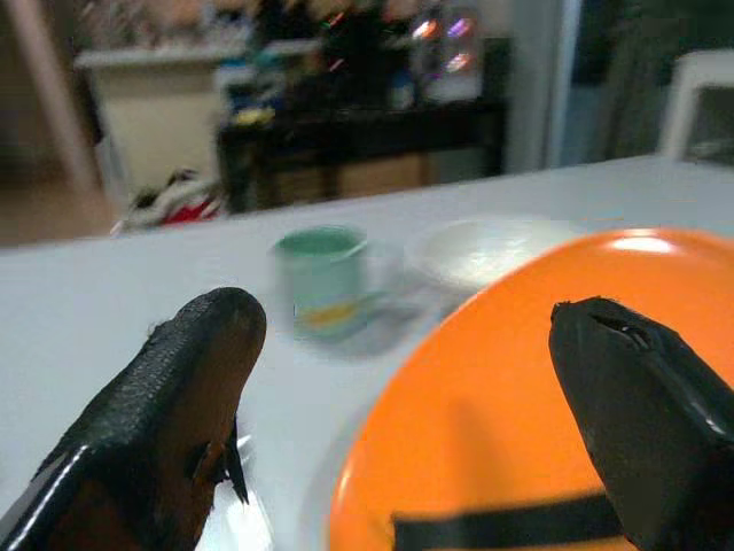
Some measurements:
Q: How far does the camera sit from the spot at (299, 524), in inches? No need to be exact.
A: 9
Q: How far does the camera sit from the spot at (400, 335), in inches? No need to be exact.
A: 16
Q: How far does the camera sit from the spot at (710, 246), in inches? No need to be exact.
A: 8
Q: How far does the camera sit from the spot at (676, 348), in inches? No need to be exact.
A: 3
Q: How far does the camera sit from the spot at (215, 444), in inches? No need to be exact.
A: 3
